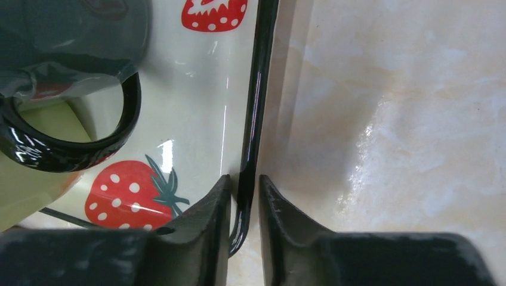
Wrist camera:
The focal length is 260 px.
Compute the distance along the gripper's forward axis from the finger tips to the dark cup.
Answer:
~0.016 meters
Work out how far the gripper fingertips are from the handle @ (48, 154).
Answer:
~0.093 meters
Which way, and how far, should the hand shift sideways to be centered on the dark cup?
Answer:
0.067 meters left
